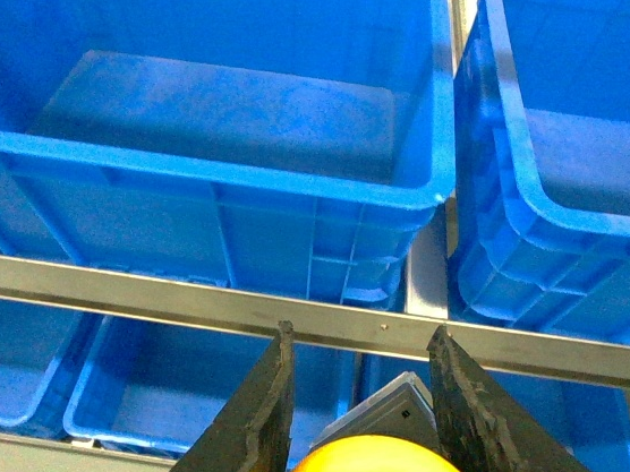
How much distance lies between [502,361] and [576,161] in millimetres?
258

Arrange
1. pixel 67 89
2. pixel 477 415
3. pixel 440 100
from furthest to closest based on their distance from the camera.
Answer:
1. pixel 67 89
2. pixel 440 100
3. pixel 477 415

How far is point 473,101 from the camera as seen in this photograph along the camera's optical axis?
0.38 metres

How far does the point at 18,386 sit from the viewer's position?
82.5 centimetres

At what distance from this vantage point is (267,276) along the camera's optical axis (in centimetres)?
36.1

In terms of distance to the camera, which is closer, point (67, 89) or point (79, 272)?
point (79, 272)

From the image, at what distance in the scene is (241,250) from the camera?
334 millimetres

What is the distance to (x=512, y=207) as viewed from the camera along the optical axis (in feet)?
0.93

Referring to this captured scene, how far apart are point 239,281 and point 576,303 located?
0.26 meters

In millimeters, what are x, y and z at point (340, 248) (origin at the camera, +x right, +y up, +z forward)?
(17, -9, 313)

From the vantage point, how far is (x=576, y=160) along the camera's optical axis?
1.706ft

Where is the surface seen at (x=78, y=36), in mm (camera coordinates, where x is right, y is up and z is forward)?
(-284, 240, 552)

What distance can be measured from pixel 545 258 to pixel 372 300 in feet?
0.44

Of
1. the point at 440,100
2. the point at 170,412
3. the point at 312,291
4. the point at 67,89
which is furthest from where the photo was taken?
the point at 170,412

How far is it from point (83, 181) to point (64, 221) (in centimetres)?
6.8

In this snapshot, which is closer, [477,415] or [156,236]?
[477,415]

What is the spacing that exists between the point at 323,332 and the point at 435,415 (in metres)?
0.33

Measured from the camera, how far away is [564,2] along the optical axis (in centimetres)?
45.1

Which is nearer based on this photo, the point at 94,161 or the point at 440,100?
the point at 94,161

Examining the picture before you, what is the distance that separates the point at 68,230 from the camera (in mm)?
349

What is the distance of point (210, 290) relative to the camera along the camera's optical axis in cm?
37.8

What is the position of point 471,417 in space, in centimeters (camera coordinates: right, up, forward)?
(2.6, -3.0, 7.4)

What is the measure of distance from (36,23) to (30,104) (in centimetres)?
8.5
